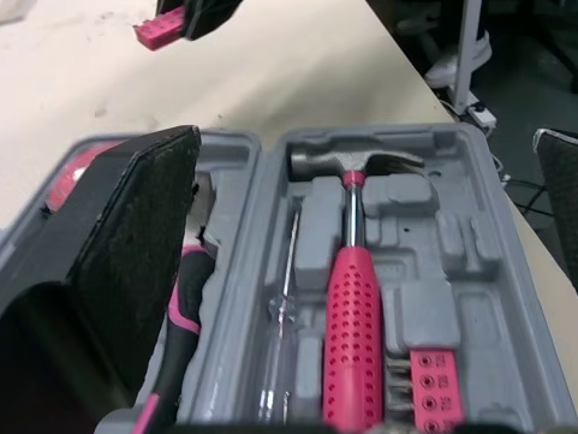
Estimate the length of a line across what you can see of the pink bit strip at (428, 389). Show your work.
Real size ≈ 1.6 cm
Edge pixels: (413, 391), (458, 388)
Size in the image = sqrt((458 - 413)^2 + (391 - 388)^2) = 45 px
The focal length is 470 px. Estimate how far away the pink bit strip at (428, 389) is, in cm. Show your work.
Depth = focal length * real size / size in the image = 470 * 1.6 / 45 = 16.7 cm
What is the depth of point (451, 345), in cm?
17.0
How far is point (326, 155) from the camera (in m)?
0.256
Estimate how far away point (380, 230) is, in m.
0.225
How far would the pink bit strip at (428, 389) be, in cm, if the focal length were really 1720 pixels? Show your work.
Depth = focal length * real size / size in the image = 1720 * 1.6 / 45 = 61.2 cm
